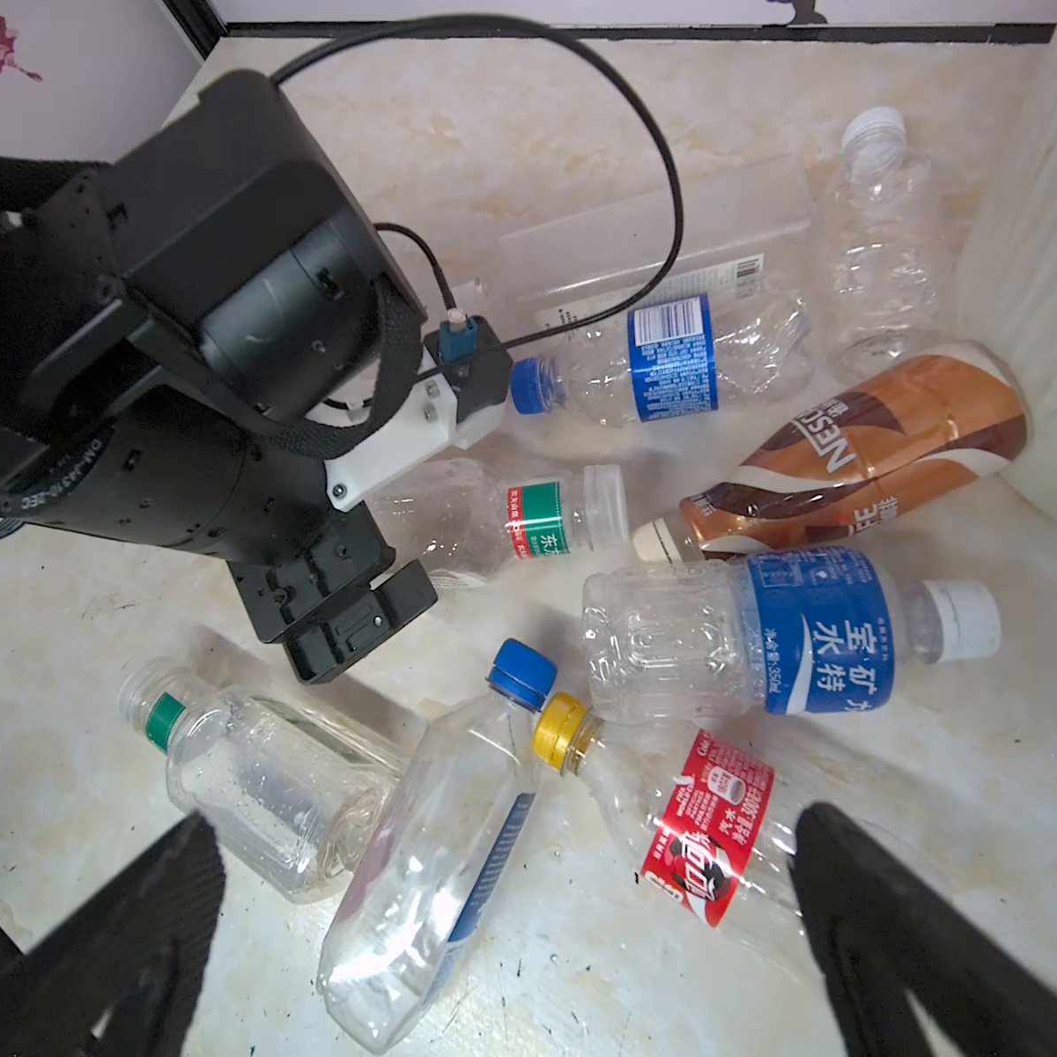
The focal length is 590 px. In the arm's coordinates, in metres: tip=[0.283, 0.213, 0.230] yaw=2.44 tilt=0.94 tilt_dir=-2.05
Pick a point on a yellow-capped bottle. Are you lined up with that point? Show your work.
Yellow-capped bottle: at (691, 824)
Where the gripper would land, going straight down: (621, 812)
Offset right in the image ~ 0.027 m
Offset up in the image ~ -0.004 m
Image right, in the arm's axes = (cos(yaw), sin(yaw)) = (cos(2.44), sin(2.44)) = (-0.764, 0.645)
Image up, in the arm's axes = (-sin(yaw), cos(yaw)) = (-0.645, -0.764)
Move = offset right * image right + offset up * image up = 0.027 * (-0.764, 0.645) + (-0.004) * (-0.645, -0.764) = (-0.018, 0.020) m
Target = tip + move = (0.283, 0.213) + (-0.018, 0.020) = (0.265, 0.233) m
Distance to move = sqrt((-0.018)**2 + 0.020**2) = 0.027 m
Lined up (within 0.02 m)? 0.027 >= 0.02, so no
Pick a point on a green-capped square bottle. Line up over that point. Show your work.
Green-capped square bottle: at (270, 787)
Where the gripper would land, going straight down: (621, 812)
Offset right in the image ~ -0.164 m
Offset up in the image ~ 0.012 m
Image right, in the arm's axes = (cos(yaw), sin(yaw)) = (cos(2.44), sin(2.44)) = (-0.764, 0.645)
Image up, in the arm's axes = (-sin(yaw), cos(yaw)) = (-0.645, -0.764)
Move = offset right * image right + offset up * image up = -0.164 * (-0.764, 0.645) + 0.012 * (-0.645, -0.764) = (0.118, -0.115) m
Target = tip + move = (0.283, 0.213) + (0.118, -0.115) = (0.401, 0.098) m
Distance to move = sqrt(0.118**2 + (-0.115)**2) = 0.165 m
Lined up before the move (within 0.02 m)? 0.165 >= 0.02, so no
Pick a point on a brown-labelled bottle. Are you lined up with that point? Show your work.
Brown-labelled bottle: at (856, 459)
Where the gripper would land, going straight down: (621, 812)
Offset right in the image ~ 0.113 m
Offset up in the image ~ 0.126 m
Image right, in the arm's axes = (cos(yaw), sin(yaw)) = (cos(2.44), sin(2.44)) = (-0.764, 0.645)
Image up, in the arm's axes = (-sin(yaw), cos(yaw)) = (-0.645, -0.764)
Move = offset right * image right + offset up * image up = 0.113 * (-0.764, 0.645) + 0.126 * (-0.645, -0.764) = (-0.168, -0.023) m
Target = tip + move = (0.283, 0.213) + (-0.168, -0.023) = (0.115, 0.190) m
Distance to move = sqrt((-0.168)**2 + (-0.023)**2) = 0.170 m
Lined up (within 0.02 m)? 0.170 >= 0.02, so no
